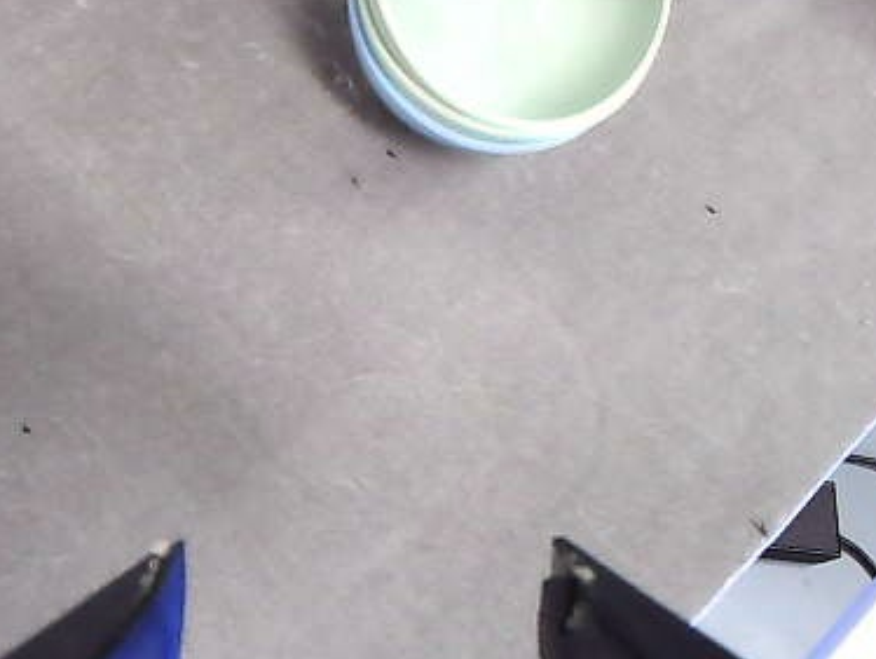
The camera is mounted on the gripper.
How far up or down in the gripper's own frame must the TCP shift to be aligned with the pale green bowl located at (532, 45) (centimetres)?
Move 4cm up.

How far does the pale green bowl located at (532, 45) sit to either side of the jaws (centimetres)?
8cm to the right, approximately.

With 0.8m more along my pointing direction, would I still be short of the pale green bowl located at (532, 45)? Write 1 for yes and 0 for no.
0

